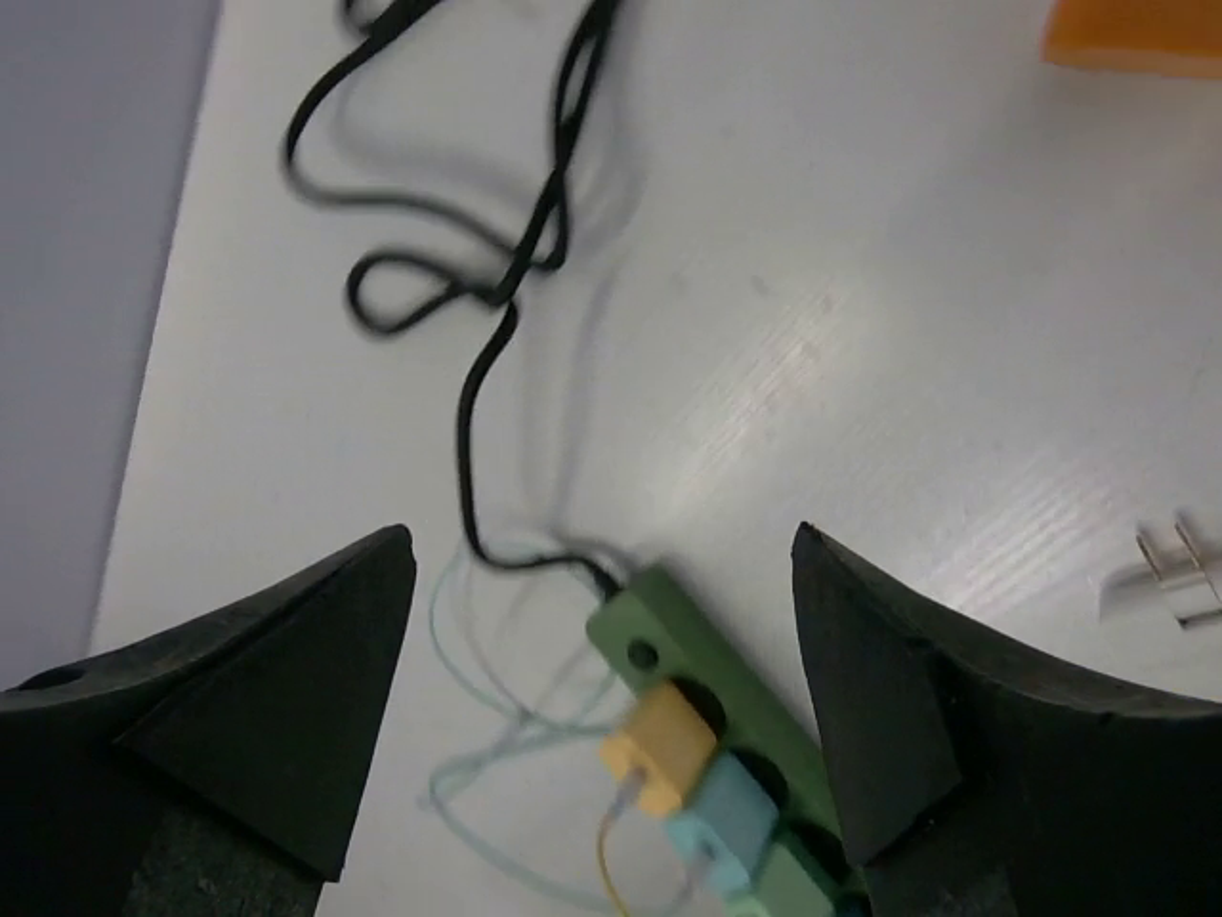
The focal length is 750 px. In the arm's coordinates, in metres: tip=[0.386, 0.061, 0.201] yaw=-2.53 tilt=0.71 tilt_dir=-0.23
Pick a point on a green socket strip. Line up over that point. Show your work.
Green socket strip: at (652, 631)
Spot straight below the gripper: (852, 350)
Offset right in the picture ≈ -0.074 m
Offset up in the picture ≈ -0.139 m
Picture right, in the arm's axes = (cos(yaw), sin(yaw)) = (cos(-2.53), sin(-2.53)) = (-0.819, -0.574)
Picture up, in the arm's axes = (-sin(yaw), cos(yaw)) = (0.574, -0.819)
Move = offset right × picture right + offset up × picture up = -0.074 × (-0.819, -0.574) + (-0.139) × (0.574, -0.819) = (-0.019, 0.156) m
Target = tip + move = (0.386, 0.061) + (-0.019, 0.156) = (0.367, 0.217) m
Length of the move = √((-0.019)² + 0.156²) = 0.157 m
Lined up before the move (within 0.02 m)? 0.157 ≥ 0.02, so no
